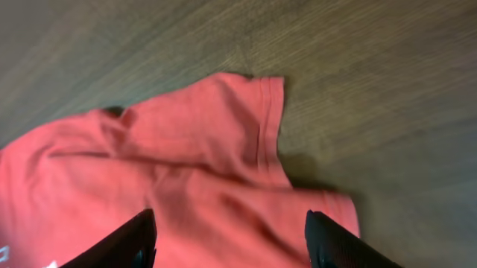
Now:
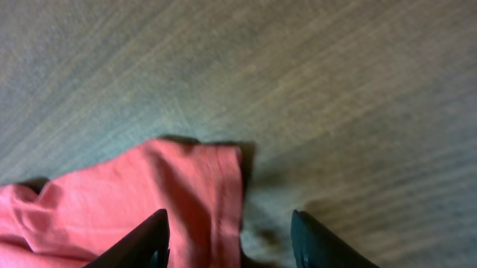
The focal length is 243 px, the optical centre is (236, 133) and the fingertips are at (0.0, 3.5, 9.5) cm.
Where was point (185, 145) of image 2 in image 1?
[246, 77]
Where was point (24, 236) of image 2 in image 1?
[104, 147]
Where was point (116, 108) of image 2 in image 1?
[189, 53]
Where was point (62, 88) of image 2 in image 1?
[142, 37]
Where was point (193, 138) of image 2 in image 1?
[249, 74]
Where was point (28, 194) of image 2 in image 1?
[111, 116]
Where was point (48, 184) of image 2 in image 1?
[126, 109]
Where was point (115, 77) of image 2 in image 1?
[189, 30]
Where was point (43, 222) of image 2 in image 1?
[121, 138]
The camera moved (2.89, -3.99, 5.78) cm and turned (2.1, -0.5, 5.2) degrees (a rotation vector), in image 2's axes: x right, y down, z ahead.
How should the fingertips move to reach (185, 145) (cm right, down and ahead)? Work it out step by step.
In image 1: (246, 77)
Lens distortion: small
Corrected for the turn = (246, 77) rotated by (-2.1, 0.5, -5.2) degrees = (243, 86)
Parallax in y = 86 - 145 = -59 px
Pixels from centre = 86 - 133 = -47 px
Depth = (focal length · move down - pixels from centre · move ahead) / parallax = (243 · (-3.99) - (-47) · 5.78) / (-59) = (-969.57 - (-271.66)) / (-59) = -697.91 / (-59) = 11.8 cm
Right of the camera = (x - centre x) · depth / focal length = (185 - 236) · 11.8 / 243 = -2.5 cm
Down from the camera = (y - centre y) · depth / focal length = (145 - 133) · 11.8 / 243 = 0.6 cm
From the fingertips = (right, down, depth) - fingertips = (-2.5, 0.6, 11.8) - (0.0, 3.5, 9.5) = (-2.5, -2.9, 2.3) cm
Would closing now pinch that exact spot? no
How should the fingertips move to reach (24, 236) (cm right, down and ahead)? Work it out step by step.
In image 1: (104, 147)
Lens distortion: small
Corrected for the turn = (104, 147) rotated by (-2.1, 0.5, -5.2) degrees = (108, 168)
Parallax in x = 108 - 24 = 84 px
Pixels from centre = 108 - 236 = -128 px
Depth = (focal length · move right - pixels from centre · move ahead) / parallax = (243 · 2.89 - (-128) · 5.78) / 84 = (702.27 - (-739.84)) / 84 = 1442.11 / 84 = 17.2 cm
Right of the camera ≈ -15.2 cm
Down from the camera ≈ 7.4 cm
From the fingertips = (right, down, depth) - fingertips = (-15.2, 7.4, 17.2) - (0.0, 3.5, 9.5) = (-15.2, 3.9, 7.7) cm
Would closing now pinch that exact spot? no
